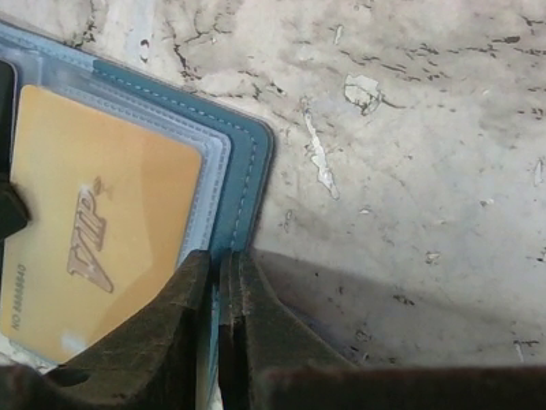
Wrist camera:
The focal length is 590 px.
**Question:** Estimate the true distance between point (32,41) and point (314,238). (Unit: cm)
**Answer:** My estimate is 10.2 cm.

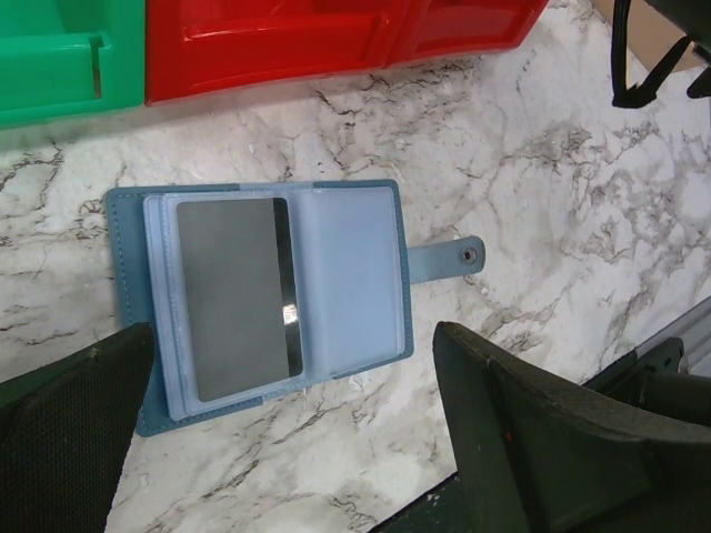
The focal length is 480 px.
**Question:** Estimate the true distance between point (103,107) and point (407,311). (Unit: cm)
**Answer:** My estimate is 18.8 cm.

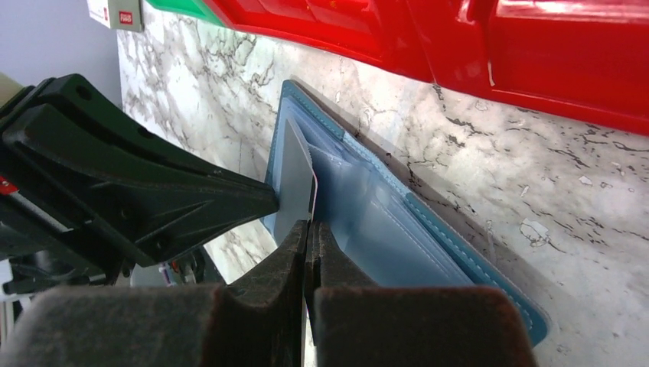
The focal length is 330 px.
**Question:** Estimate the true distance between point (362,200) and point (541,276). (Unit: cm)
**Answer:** My estimate is 7.0 cm.

